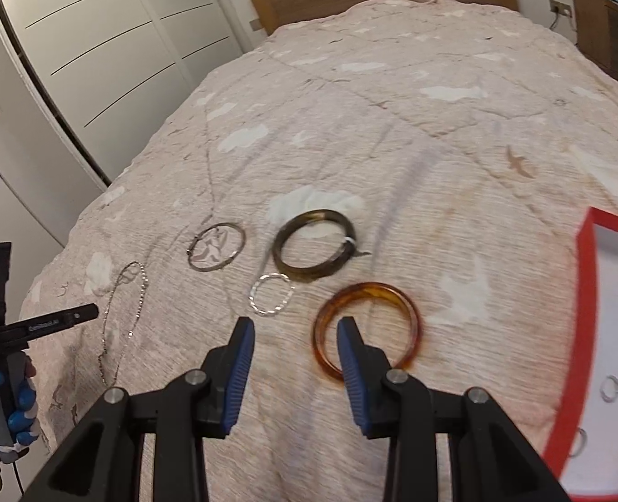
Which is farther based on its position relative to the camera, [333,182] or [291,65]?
[291,65]

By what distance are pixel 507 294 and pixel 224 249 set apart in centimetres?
26.3

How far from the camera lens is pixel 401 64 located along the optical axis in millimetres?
503

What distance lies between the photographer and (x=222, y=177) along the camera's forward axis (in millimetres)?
382

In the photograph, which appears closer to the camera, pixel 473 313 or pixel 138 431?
pixel 138 431

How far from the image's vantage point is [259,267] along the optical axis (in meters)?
0.25

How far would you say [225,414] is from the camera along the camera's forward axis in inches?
2.42

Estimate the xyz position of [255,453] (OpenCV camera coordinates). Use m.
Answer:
(-0.036, 0.142, 0.156)

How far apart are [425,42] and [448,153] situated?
2.037 feet

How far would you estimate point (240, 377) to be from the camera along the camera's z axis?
7.9cm

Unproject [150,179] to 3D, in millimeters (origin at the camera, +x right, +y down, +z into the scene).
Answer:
(-318, -144, 485)

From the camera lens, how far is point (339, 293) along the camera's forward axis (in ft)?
0.67

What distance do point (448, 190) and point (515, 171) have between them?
86mm

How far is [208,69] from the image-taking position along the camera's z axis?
1.32 m

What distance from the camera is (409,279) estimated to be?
0.641 feet

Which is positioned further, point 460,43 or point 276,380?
point 460,43

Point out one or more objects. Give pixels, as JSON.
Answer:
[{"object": "small silver ring", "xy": [271, 294]}, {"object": "dark bangle", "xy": [316, 245]}, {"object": "necklace", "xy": [125, 318]}, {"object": "amber bangle", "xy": [368, 329]}, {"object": "red-rimmed white tray", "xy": [586, 309]}]

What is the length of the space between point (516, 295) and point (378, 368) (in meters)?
0.15
